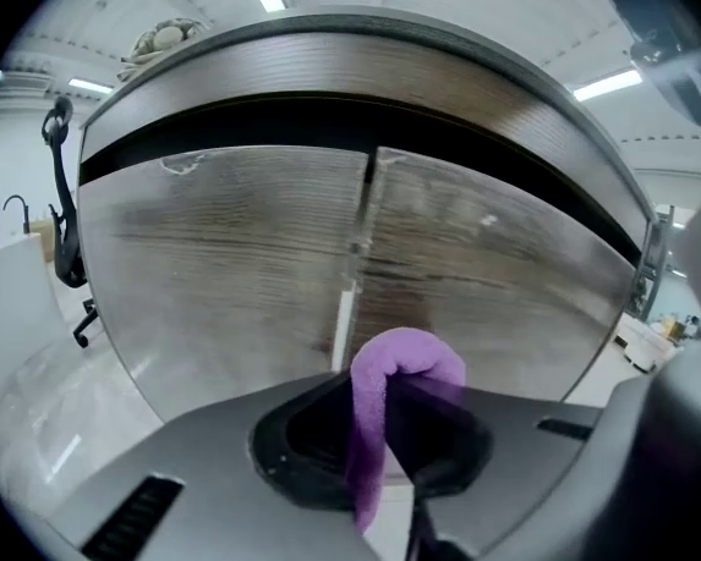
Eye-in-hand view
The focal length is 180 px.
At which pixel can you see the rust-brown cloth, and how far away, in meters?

Not found.

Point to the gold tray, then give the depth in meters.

Can't see any gold tray.

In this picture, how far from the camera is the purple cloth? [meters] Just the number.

0.087

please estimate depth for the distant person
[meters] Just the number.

No distant person in view.

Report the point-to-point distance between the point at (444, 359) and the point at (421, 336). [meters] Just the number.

0.020

